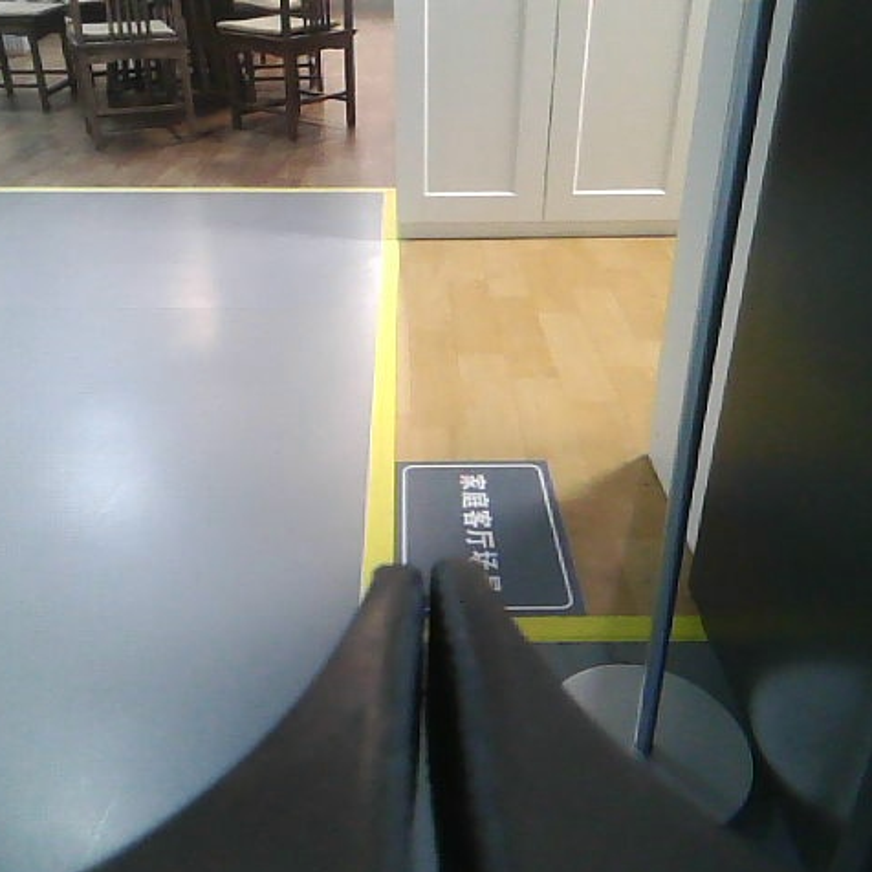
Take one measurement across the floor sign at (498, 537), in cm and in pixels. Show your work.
True size ≈ 29.0 cm
Endpoints: (398, 537), (565, 537)
Size in the image = 565 - 398 = 167 px
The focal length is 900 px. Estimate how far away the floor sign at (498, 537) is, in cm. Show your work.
Distance from the camera = focal length · true size / size in the image = 900 · 29.0 / 167 = 156.3 cm
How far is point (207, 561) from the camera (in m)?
1.533
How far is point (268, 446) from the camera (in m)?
1.837
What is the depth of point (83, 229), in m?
3.012
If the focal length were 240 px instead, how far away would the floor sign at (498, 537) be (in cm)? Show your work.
Distance from the camera = focal length · true size / size in the image = 240 · 29.0 / 167 = 41.7 cm
